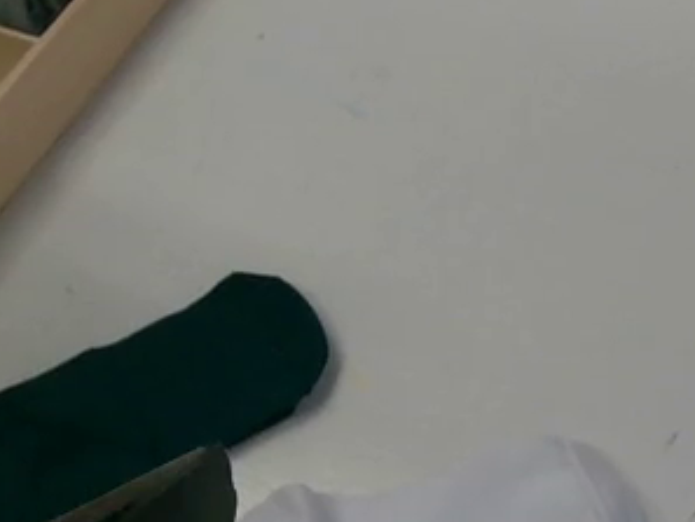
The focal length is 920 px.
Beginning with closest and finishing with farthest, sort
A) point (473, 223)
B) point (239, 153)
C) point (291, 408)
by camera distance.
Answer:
point (291, 408) → point (473, 223) → point (239, 153)

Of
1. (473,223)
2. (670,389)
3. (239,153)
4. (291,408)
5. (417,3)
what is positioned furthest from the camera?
(417,3)

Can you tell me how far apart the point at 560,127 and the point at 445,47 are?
9.2 centimetres

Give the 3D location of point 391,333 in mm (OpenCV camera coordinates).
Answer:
(22, 36, 460)

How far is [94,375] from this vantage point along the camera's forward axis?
1.546 ft

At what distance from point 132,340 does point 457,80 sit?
0.231 metres

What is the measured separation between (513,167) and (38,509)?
0.946 ft

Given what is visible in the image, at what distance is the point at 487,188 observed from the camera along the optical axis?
498mm

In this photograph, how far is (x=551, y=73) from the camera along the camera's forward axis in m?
0.534

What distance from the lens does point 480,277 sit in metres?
0.468

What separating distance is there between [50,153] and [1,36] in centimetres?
6.7

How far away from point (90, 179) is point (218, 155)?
2.85 inches

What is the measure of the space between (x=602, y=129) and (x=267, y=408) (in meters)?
0.237

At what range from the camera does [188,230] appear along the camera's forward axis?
1.708 ft

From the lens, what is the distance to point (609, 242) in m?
0.464

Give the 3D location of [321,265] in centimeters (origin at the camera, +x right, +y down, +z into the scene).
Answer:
(-1.2, 0.3, 49.1)

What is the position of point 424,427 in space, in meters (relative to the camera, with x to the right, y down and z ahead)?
(0.036, 0.078, 0.429)

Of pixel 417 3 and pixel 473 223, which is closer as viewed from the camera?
pixel 473 223

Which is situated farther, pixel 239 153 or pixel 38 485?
pixel 239 153

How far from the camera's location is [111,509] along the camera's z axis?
4.70 inches

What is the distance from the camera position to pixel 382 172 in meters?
0.518

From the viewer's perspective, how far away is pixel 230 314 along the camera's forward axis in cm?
47.4
